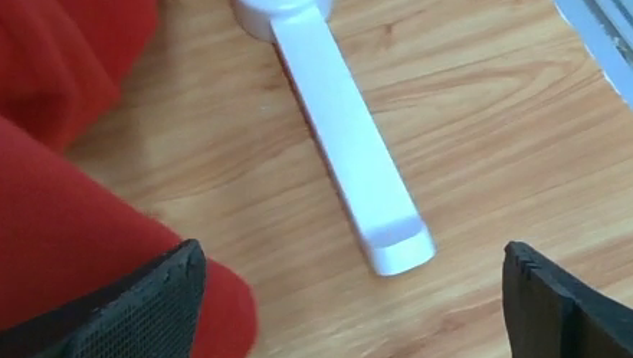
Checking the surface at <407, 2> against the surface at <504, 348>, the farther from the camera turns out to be the surface at <407, 2>.
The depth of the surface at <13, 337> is 9.4 cm.
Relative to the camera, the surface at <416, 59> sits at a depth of 35.2 cm.
